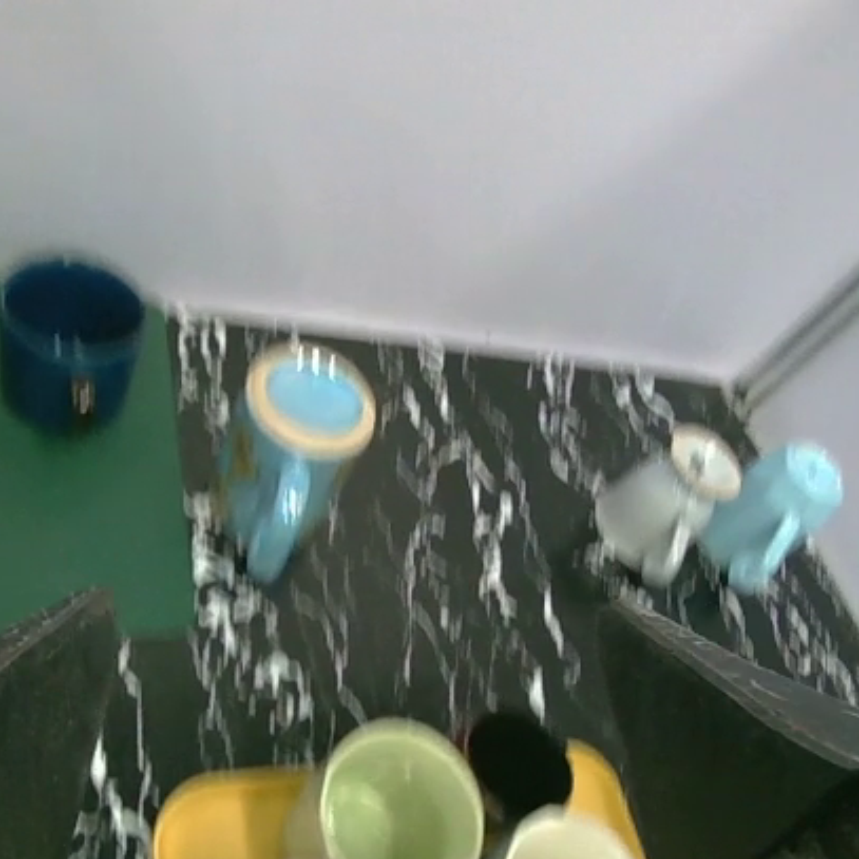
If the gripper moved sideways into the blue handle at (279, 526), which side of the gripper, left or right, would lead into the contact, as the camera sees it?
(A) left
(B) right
(A) left
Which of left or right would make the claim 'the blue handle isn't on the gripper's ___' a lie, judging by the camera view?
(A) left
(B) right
(A) left
